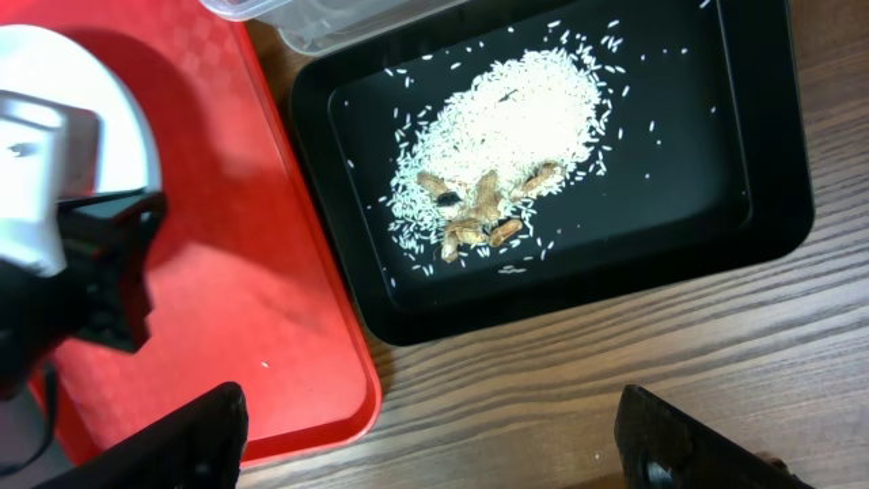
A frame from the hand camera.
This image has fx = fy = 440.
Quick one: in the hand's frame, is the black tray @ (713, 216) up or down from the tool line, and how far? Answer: Move the gripper 3.0 centimetres down.
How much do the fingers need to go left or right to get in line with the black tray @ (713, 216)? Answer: Maybe 18.2 centimetres to the right.
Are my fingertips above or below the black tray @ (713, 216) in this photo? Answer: The fingertips appear below the black tray @ (713, 216) in the photo.
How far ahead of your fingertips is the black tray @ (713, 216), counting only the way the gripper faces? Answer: 19.4 centimetres ahead.
